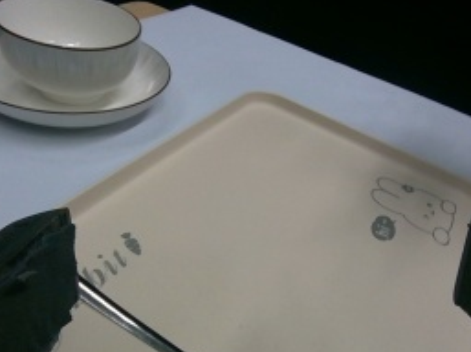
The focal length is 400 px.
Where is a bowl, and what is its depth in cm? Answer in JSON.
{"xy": [65, 33], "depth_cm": 36.0}
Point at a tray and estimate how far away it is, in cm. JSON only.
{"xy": [270, 237], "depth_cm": 28.2}
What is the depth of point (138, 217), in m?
0.27
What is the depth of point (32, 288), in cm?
6.9
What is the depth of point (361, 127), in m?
0.44
